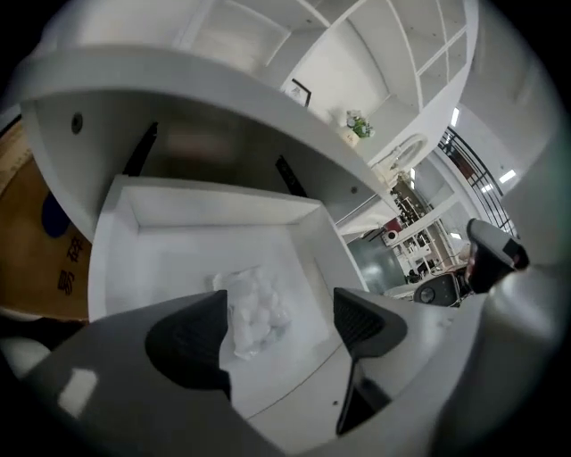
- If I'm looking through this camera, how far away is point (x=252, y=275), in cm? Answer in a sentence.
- It's about 18 centimeters away.
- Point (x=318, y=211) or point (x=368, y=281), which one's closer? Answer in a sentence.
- That would be point (x=318, y=211).
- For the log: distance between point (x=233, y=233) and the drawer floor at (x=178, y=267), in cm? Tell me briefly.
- approx 10 centimeters
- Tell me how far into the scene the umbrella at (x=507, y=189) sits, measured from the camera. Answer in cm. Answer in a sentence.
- I can't tell, because I don't see any umbrella.
